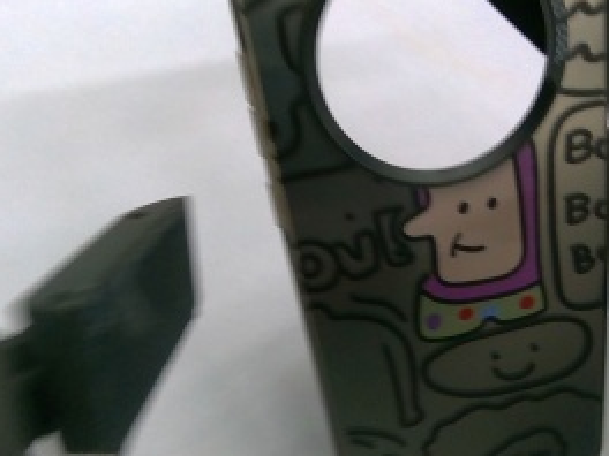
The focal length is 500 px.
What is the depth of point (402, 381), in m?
0.13
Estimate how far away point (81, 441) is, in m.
0.07
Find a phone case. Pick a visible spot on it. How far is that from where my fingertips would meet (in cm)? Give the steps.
Where the fingertips would meet: pixel (395, 225), depth ~ 11.2 cm
Phone case: pixel (446, 256), depth ~ 12.1 cm
Forward = object depth - fingertip depth = 12.1 - 11.2 = 0.9 cm
Right of the fingertips ~ 1.3 cm
Down from the fingertips ~ 0.8 cm
Distance = sqrt(forward**2 + right**2 + down**2) = sqrt(0.9**2 + 1.3**2 + 0.8**2) = 1.8 cm
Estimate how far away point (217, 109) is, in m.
0.26
